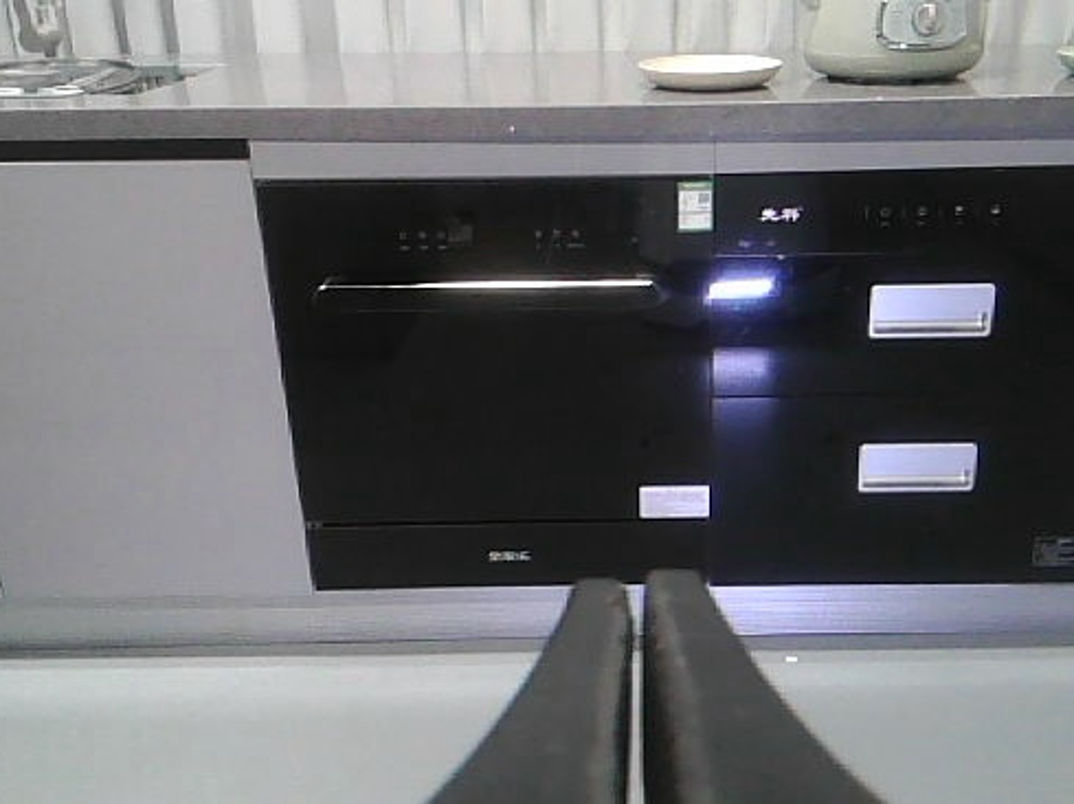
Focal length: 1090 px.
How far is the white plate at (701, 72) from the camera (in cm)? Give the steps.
Actual size ≈ 17.1 cm
Opposite edges: (644, 72), (776, 72)
Apparent size = 776 − 644 = 132 px
Distance = focal length × actual size / apparent size = 1090 × 17.1 / 132 = 141.2 cm
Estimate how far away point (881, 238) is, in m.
1.403
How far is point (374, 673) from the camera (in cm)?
158.9
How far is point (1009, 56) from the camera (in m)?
1.717
